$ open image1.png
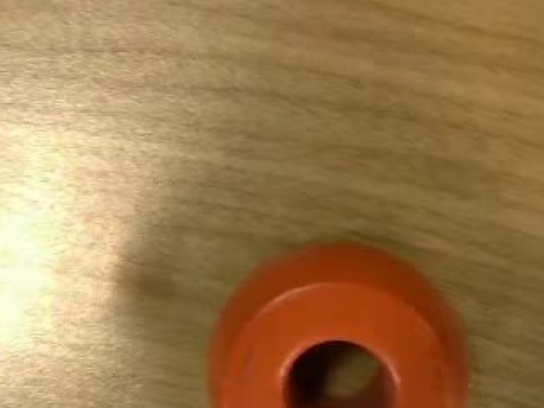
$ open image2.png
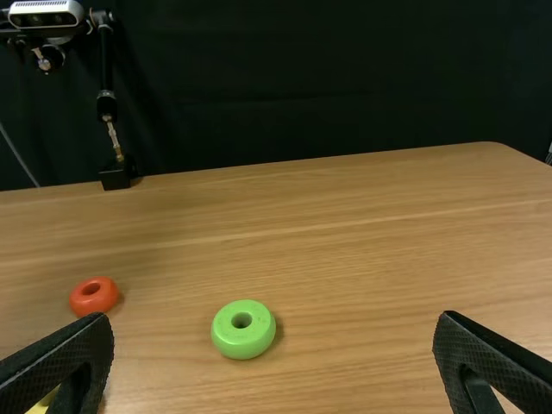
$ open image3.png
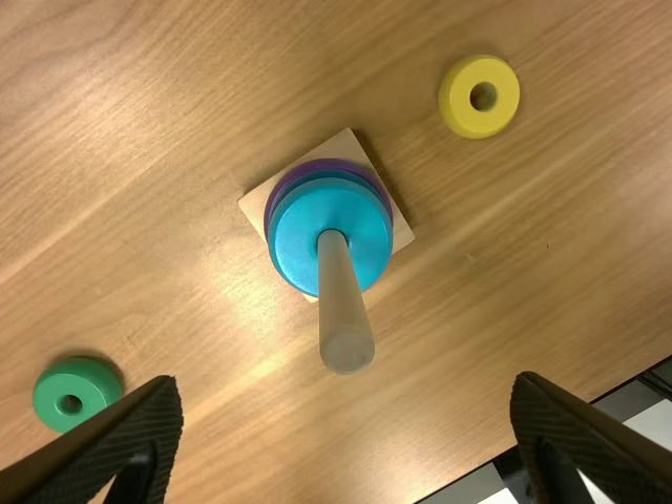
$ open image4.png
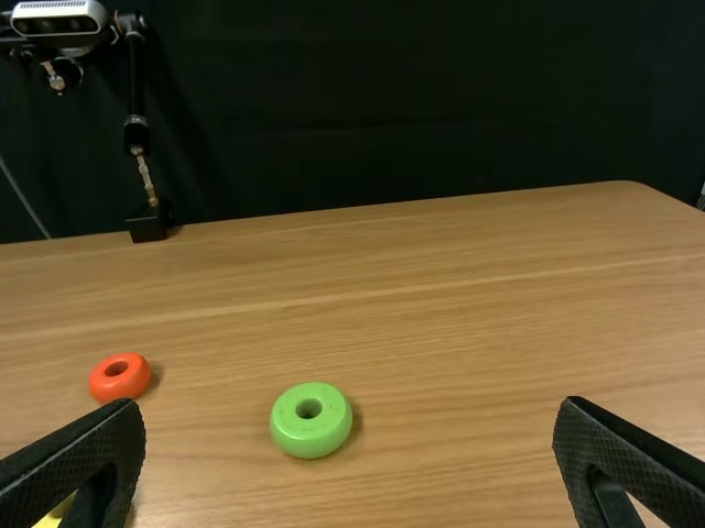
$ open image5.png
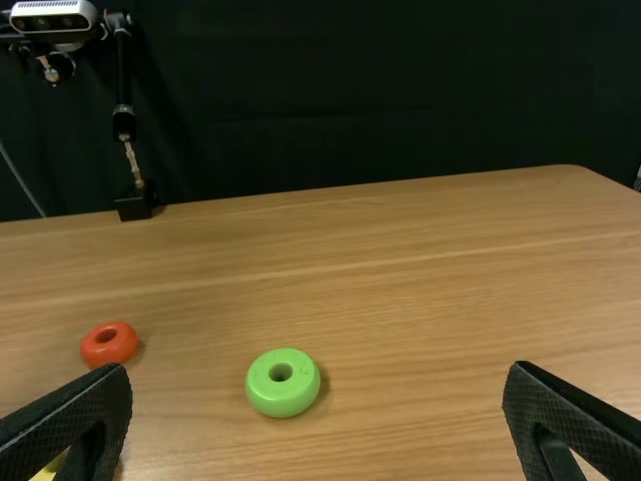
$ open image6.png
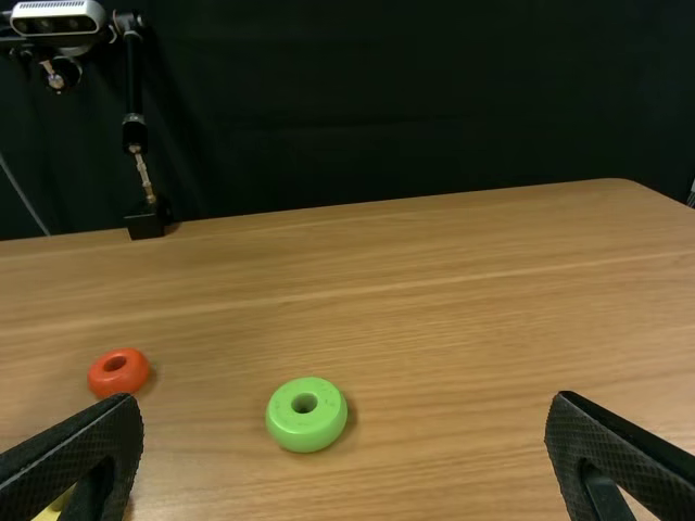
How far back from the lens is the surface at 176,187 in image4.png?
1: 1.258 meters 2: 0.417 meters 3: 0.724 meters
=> 3
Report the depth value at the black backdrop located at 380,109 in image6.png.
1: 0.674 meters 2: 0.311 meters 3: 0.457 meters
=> 1
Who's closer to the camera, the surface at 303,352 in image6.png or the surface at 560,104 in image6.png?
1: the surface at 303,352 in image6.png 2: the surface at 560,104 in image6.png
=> 1
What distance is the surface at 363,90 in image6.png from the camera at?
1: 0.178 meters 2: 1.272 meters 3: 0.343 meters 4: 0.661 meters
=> 4
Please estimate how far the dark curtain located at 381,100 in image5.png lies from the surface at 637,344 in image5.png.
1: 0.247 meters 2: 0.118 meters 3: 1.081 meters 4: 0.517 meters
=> 4
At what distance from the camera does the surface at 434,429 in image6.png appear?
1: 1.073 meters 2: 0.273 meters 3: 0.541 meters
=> 2
